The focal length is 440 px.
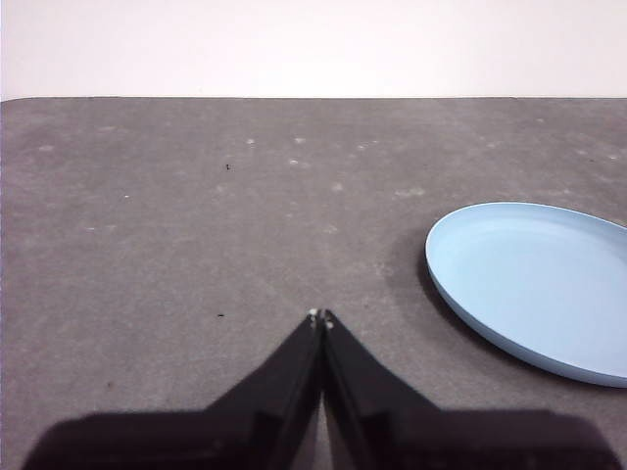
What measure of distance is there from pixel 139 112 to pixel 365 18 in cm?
38.3

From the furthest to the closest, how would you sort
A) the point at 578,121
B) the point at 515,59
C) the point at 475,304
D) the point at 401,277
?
the point at 515,59
the point at 578,121
the point at 401,277
the point at 475,304

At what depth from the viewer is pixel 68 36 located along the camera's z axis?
663 mm

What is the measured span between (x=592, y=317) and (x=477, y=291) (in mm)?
77

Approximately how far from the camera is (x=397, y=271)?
353 millimetres

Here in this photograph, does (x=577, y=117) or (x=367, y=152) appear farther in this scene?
(x=577, y=117)

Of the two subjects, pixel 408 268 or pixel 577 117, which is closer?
pixel 408 268

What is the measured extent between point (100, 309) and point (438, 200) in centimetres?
32.9

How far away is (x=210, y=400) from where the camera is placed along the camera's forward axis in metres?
0.24

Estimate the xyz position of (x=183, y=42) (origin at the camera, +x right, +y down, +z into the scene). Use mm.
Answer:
(-213, -300, 693)

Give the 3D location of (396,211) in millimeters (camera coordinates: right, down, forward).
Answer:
(74, -23, 437)

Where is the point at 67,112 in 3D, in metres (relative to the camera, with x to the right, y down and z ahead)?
(-0.366, -0.178, 0.644)

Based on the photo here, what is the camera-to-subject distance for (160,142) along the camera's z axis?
561mm

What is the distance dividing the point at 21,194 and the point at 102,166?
0.09 metres

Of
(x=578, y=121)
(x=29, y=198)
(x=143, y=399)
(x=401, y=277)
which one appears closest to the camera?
(x=143, y=399)

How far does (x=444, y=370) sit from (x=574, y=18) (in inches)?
30.10

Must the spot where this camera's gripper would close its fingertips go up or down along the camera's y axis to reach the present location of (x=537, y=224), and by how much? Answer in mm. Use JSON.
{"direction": "up", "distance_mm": 37}

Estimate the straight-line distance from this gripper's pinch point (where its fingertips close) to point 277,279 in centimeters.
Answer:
20.7

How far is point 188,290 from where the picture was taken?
0.32 m

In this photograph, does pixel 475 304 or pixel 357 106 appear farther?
pixel 357 106

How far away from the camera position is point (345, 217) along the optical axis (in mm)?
422

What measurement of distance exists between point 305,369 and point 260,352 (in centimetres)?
18.9

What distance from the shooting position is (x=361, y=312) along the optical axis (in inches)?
12.22

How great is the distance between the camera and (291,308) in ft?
1.02

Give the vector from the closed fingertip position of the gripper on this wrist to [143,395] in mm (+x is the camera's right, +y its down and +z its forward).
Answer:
(-97, 61, 112)

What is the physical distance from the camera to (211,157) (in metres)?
0.53

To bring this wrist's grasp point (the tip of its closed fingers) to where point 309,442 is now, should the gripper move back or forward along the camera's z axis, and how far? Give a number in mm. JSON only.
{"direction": "back", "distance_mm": 28}
